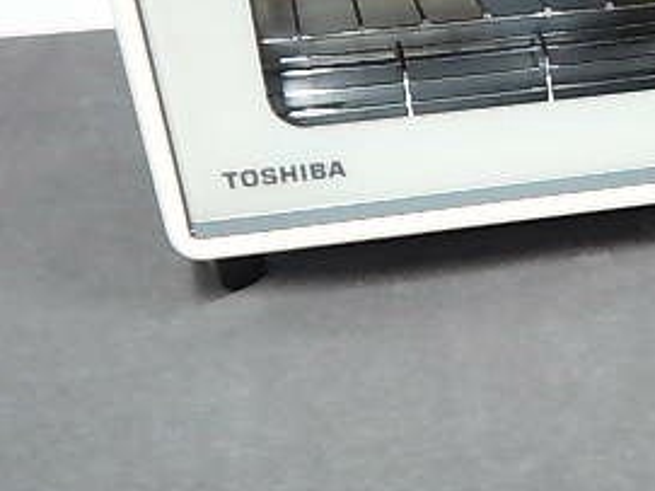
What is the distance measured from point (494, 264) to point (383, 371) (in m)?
0.080

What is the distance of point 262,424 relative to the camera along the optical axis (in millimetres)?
357

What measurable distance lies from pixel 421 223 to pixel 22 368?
0.148 m

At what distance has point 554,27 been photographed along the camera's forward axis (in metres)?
0.376

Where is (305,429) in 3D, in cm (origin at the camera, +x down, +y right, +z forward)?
(5.8, -0.7, 35.1)

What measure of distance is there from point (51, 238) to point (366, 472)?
21.9cm

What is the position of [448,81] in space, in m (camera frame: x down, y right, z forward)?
(-0.056, 0.041, 0.382)

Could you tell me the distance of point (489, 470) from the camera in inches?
12.64

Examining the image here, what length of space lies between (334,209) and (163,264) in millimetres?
94

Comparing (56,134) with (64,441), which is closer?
(64,441)

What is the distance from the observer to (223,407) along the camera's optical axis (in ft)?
1.207

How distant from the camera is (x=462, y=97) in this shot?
385 millimetres

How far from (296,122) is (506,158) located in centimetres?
7.5

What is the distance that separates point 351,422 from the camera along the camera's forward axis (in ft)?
1.153

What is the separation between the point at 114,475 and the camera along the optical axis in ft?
1.130

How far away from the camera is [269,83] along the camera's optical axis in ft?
1.236

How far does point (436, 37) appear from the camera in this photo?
37.5cm

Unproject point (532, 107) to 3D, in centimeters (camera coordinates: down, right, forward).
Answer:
(-4.9, 7.2, 38.7)

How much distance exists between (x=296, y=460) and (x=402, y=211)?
105 mm
